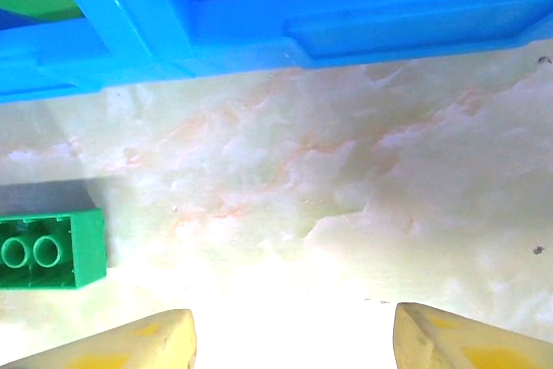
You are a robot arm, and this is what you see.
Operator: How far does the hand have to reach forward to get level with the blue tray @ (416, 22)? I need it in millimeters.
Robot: 48 millimetres forward.
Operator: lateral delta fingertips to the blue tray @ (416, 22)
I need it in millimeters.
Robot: Estimate: 35 millimetres right.
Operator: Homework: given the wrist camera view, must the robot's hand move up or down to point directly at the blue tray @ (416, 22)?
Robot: Up, in the camera frame.
